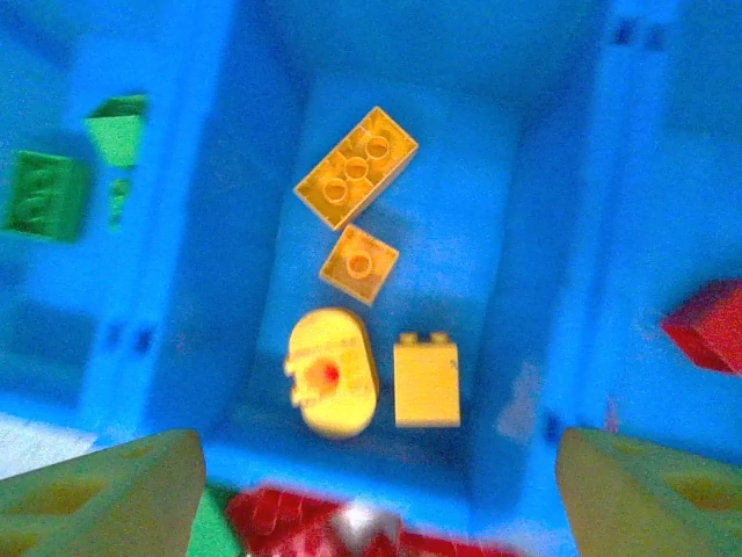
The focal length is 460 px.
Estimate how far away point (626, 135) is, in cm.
14.9
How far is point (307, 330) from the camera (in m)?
0.227
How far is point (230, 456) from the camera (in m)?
0.207
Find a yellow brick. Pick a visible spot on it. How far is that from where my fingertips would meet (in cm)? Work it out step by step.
Where the fingertips would meet: at (379, 451), depth ~ 9.3 cm
Yellow brick: at (426, 366), depth ~ 22.4 cm
Forward = object depth - fingertip depth = 22.4 - 9.3 = 13.1 cm
Right of the fingertips ~ 2.5 cm
Down from the fingertips ~ 0.6 cm
Total distance = sqrt(forward**2 + right**2 + down**2) = sqrt(13.1**2 + 2.5**2 + 0.6**2) = 13.3 cm
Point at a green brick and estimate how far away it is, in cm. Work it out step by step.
Position in the image: (50, 185)
Edges: (40, 237), (55, 155)
Span in the image = sqrt((55 - 40)**2 + (237 - 155)**2) = 83 px
True span ~ 4.7 cm
Distance = focal length * true span / span in the image = 460 * 4.7 / 83 = 26.0 cm
